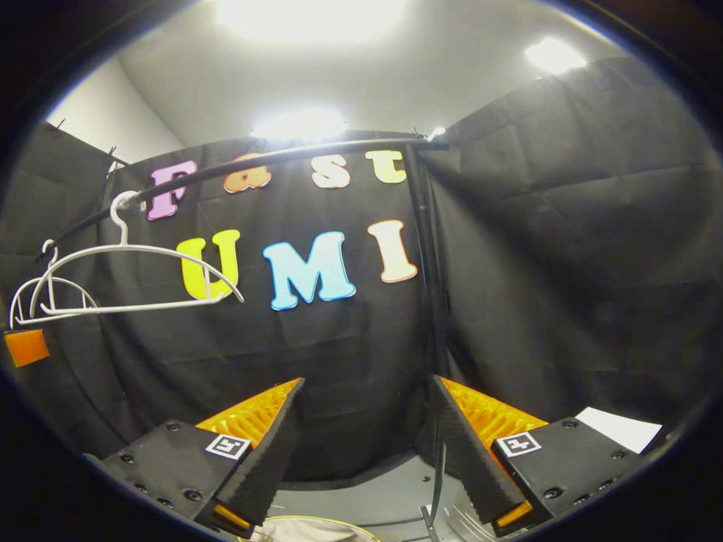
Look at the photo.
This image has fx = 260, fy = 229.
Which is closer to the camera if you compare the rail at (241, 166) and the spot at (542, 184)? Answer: The rail at (241, 166)
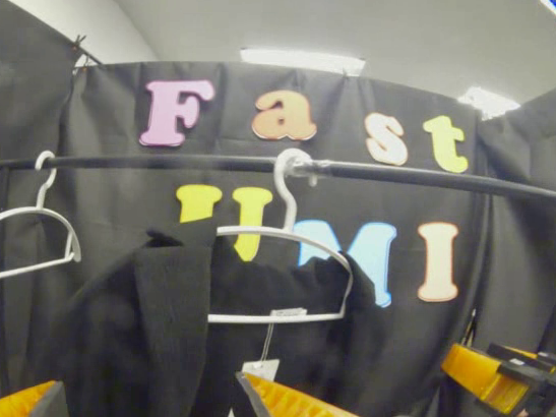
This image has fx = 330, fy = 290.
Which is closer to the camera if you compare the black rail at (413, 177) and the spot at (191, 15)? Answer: The black rail at (413, 177)
